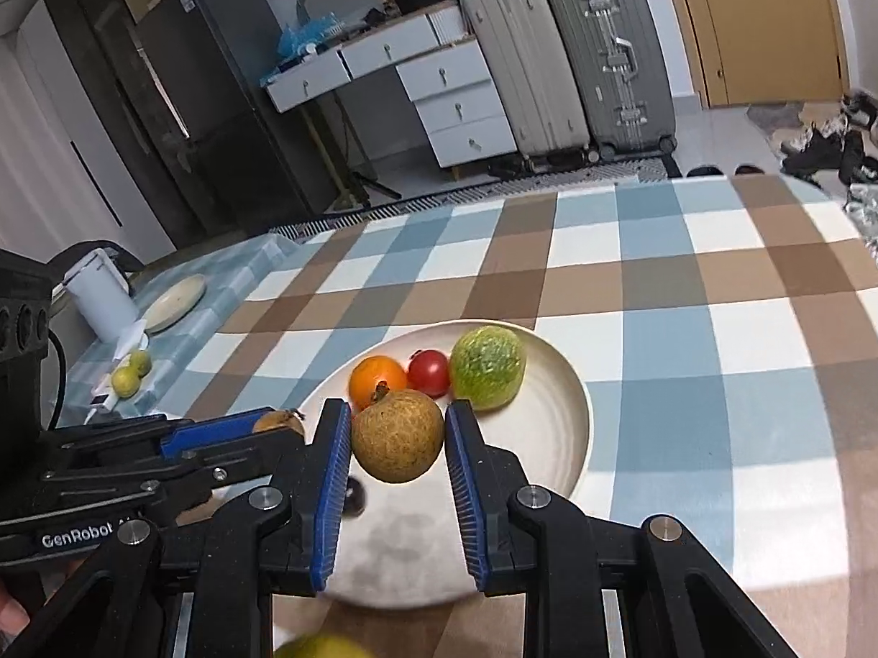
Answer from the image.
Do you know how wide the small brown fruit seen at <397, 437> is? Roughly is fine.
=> about 28 mm
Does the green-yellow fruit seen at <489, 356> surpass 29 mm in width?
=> yep
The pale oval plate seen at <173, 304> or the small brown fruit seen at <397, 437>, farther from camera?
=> the pale oval plate
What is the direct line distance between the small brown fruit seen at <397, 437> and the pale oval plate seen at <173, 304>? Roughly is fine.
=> about 949 mm
